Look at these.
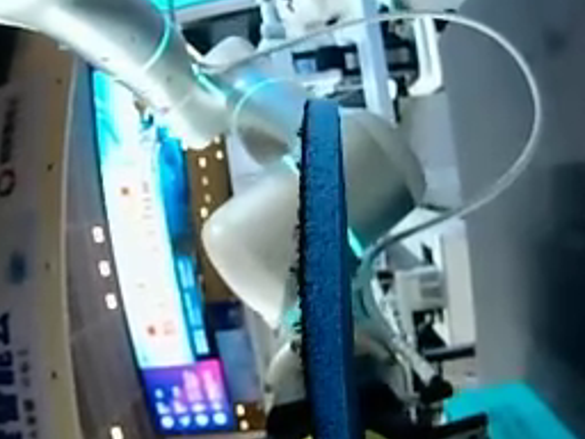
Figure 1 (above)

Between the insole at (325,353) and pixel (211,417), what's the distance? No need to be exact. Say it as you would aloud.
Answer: seven hundred ten centimetres
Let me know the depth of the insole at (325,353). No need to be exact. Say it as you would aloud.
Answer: eight centimetres
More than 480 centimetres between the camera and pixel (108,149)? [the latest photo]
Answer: yes
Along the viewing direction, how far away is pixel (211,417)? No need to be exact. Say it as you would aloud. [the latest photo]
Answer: six hundred forty-nine centimetres
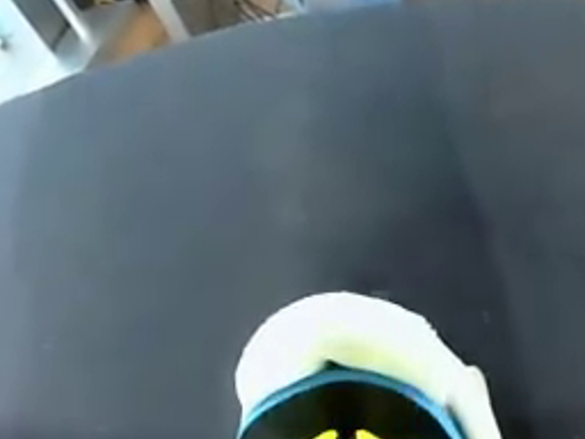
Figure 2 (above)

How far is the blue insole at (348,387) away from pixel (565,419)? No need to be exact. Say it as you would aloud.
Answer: fourteen centimetres
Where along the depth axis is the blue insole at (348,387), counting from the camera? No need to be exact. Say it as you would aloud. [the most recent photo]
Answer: ten centimetres
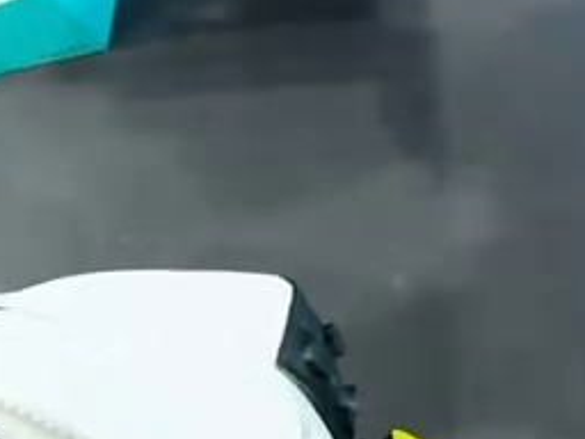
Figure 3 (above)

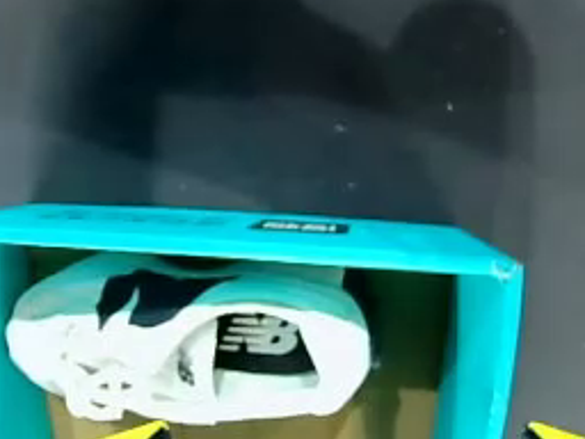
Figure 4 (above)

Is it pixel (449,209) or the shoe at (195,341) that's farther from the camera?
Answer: pixel (449,209)
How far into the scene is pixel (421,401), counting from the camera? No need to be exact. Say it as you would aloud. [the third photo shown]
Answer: forty-one centimetres
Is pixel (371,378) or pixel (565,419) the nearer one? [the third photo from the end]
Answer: pixel (371,378)
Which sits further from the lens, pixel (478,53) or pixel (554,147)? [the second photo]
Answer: pixel (478,53)
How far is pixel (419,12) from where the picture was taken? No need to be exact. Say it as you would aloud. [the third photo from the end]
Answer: thirty-two centimetres
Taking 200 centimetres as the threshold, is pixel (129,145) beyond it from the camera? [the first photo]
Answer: yes
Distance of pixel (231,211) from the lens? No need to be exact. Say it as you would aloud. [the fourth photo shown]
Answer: thirty-six centimetres
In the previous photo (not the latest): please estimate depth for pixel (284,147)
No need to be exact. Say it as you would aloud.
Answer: forty-five centimetres
